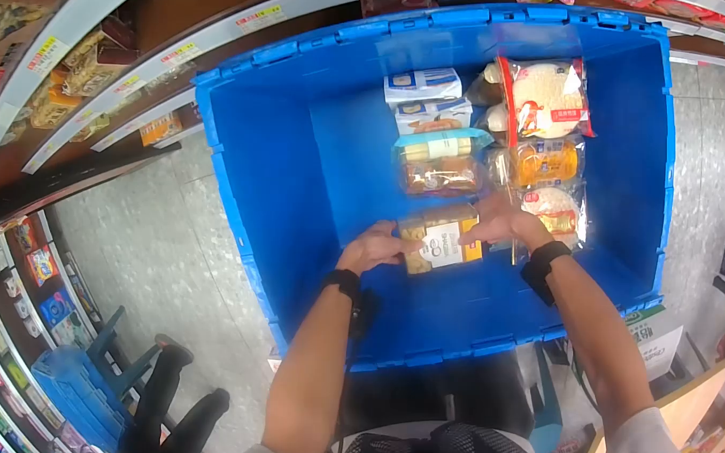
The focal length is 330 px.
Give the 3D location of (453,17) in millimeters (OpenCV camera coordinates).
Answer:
(81, -202, 261)

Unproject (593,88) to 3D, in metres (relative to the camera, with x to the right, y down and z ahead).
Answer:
(0.372, -0.232, 0.406)

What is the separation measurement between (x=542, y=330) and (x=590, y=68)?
42.6 centimetres

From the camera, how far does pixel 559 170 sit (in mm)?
482

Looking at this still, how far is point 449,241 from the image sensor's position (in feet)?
1.719

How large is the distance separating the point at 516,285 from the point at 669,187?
295 mm

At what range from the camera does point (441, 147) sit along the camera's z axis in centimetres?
51.2

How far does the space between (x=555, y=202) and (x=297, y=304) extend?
1.515 feet

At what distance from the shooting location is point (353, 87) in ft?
2.107

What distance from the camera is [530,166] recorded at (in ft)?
1.602

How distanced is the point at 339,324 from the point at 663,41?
545mm

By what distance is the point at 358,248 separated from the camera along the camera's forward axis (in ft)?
1.446

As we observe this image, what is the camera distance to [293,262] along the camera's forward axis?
1.674 ft

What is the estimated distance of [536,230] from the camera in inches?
14.17

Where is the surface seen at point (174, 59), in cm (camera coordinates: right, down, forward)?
(-27.8, -23.5, 37.1)

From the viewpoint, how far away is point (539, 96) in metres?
0.424
